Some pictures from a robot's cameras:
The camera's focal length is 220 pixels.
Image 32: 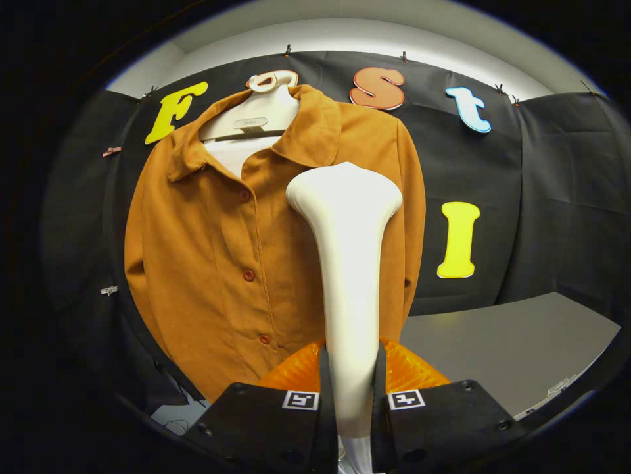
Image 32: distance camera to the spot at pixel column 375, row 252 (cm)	12.6
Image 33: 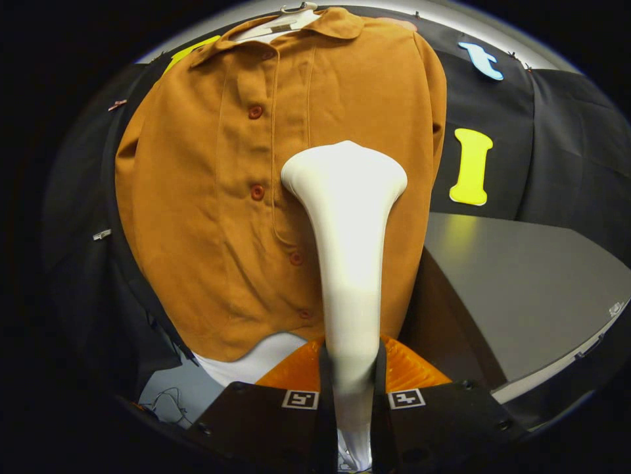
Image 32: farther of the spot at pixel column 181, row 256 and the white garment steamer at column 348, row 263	spot at pixel column 181, row 256
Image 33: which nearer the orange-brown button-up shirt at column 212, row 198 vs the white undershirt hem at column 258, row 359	orange-brown button-up shirt
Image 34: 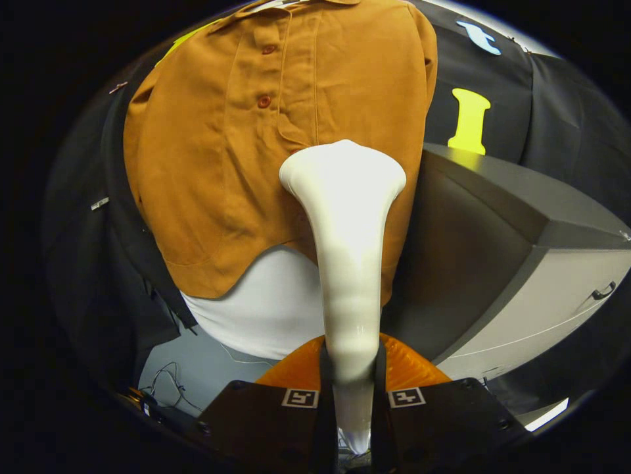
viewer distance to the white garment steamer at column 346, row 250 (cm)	11.9
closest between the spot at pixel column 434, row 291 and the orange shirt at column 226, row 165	spot at pixel column 434, row 291
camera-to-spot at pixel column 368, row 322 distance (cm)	10.9
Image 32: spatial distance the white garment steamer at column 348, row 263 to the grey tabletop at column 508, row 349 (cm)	32.2
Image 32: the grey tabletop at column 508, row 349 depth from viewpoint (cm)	17.8
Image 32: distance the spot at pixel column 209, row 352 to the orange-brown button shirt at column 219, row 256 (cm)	16.3
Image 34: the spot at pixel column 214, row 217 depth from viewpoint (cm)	23.9
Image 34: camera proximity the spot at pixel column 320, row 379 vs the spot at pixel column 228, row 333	spot at pixel column 320, row 379
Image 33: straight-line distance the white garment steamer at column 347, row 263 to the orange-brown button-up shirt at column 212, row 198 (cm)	16.9
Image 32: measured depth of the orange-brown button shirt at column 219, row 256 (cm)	23.4
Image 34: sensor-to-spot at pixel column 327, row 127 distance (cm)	19.2
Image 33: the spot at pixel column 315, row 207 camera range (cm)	13.6
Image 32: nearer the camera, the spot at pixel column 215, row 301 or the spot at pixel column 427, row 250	spot at pixel column 215, row 301
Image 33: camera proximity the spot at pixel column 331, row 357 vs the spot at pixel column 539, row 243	spot at pixel column 331, row 357
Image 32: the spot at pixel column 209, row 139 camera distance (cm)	24.6
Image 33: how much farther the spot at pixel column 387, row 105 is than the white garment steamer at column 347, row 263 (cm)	4.2
